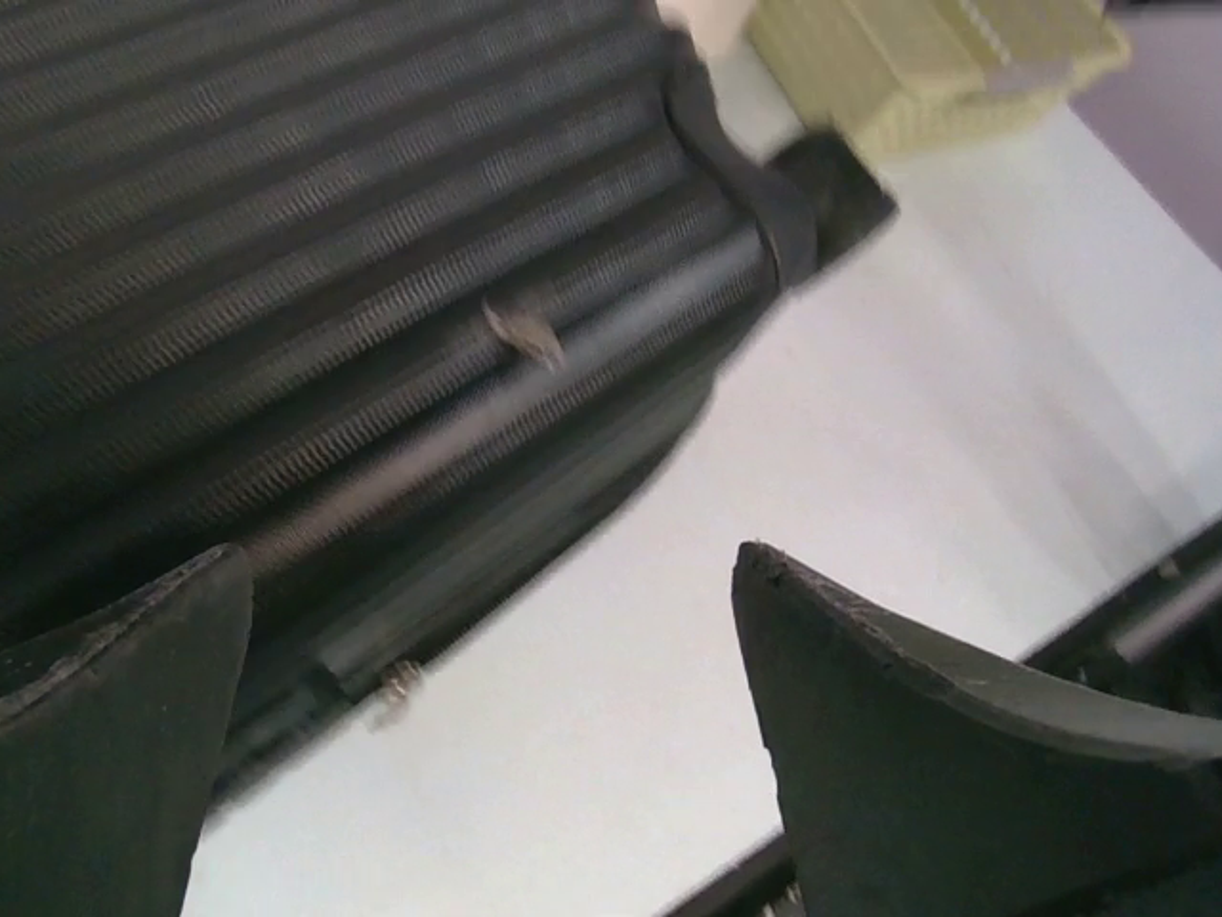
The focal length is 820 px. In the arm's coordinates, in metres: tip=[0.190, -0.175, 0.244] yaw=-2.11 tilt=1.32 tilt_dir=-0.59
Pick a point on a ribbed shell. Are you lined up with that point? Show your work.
Ribbed shell: at (163, 285)
Spot straight below the gripper: (413, 687)
Gap right in the picture ~ -0.073 m
Gap up in the picture ~ 0.072 m
Picture right, in the arm's axes = (cos(yaw), sin(yaw)) = (cos(-2.11), sin(-2.11)) = (-0.513, -0.858)
Picture up, in the arm's axes = (-sin(yaw), cos(yaw)) = (0.858, -0.513)
Move = gap right * picture right + gap up * picture up = -0.073 * (-0.513, -0.858) + 0.072 * (0.858, -0.513) = (0.099, 0.026) m
New position = tip + move = (0.190, -0.175) + (0.099, 0.026) = (0.289, -0.149) m
Distance to move = sqrt(0.099**2 + 0.026**2) = 0.102 m
Lined up (within 0.02 m)? 0.102 >= 0.02, so no
